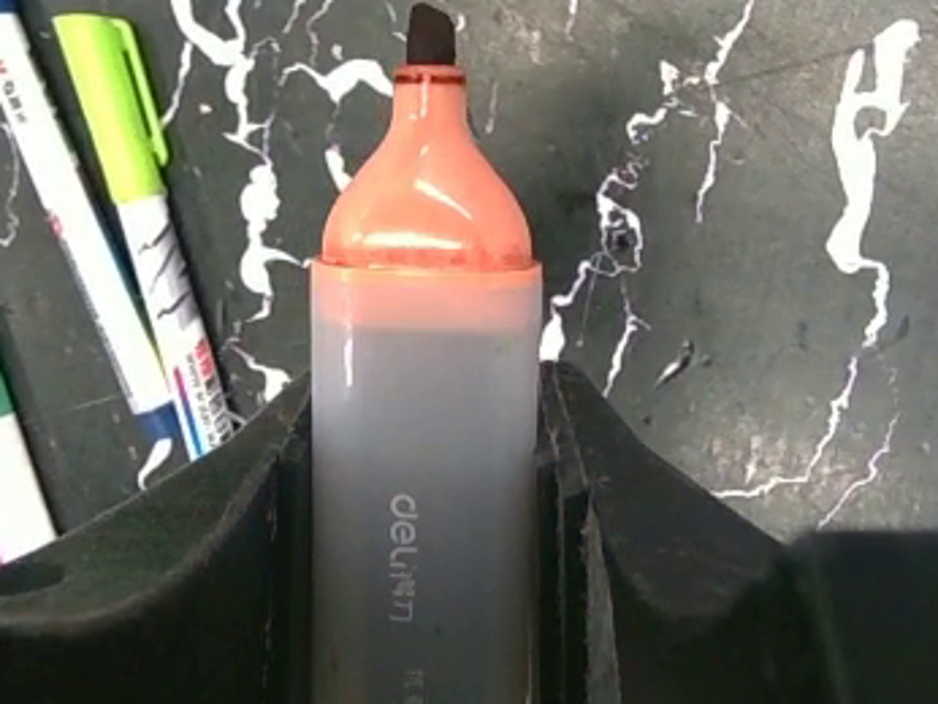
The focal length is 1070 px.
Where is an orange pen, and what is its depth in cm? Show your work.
Position in the image: (421, 496)
Edges: (313, 452), (532, 452)
Span in the image = 532 - 313 = 219 px
Actual span: about 2.5 cm
Depth = focal length * actual span / span in the image = 1070 * 2.5 / 219 = 12.2 cm
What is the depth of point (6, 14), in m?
0.229
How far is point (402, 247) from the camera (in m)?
0.118
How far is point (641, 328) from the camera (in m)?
0.232
